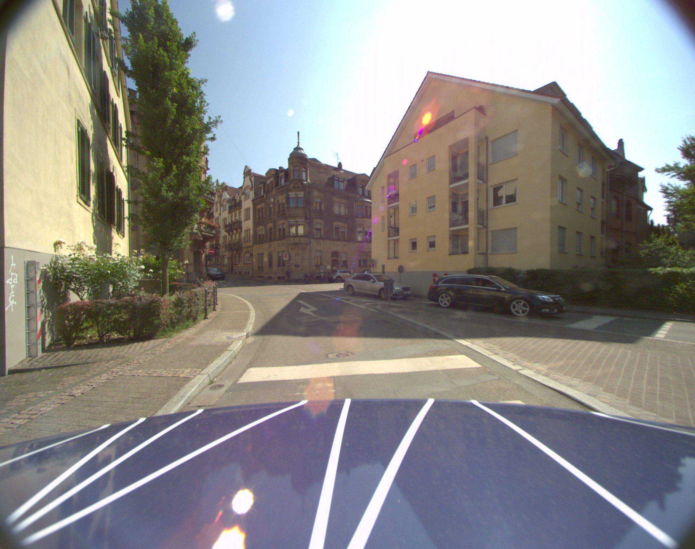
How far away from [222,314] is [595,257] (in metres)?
24.4

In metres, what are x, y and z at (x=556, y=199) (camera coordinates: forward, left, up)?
(13.02, -11.08, 3.97)

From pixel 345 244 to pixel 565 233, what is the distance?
23.3 m

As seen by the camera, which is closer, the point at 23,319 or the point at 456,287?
the point at 23,319

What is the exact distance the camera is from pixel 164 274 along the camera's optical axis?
961cm

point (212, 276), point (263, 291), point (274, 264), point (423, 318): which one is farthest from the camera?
point (274, 264)

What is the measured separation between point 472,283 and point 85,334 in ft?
36.5

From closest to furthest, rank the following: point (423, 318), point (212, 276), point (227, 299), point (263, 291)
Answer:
1. point (423, 318)
2. point (227, 299)
3. point (263, 291)
4. point (212, 276)

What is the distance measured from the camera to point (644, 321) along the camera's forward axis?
8233mm

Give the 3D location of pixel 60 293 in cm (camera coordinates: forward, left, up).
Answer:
(470, 548, -35)

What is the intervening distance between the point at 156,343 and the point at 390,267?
17174 millimetres

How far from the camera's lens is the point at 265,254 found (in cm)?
3502

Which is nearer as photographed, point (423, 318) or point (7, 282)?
point (7, 282)

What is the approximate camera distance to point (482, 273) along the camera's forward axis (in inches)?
534

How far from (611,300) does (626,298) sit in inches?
20.0

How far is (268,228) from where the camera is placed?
34.1m

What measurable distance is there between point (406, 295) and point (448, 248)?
548 centimetres

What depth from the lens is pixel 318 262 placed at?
35.0 metres

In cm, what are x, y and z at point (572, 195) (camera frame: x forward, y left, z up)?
(1456, -1336, 470)

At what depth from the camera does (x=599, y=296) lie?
1016cm

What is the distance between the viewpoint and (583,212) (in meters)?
15.8

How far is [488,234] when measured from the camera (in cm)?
1514

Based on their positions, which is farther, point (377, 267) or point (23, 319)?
point (377, 267)
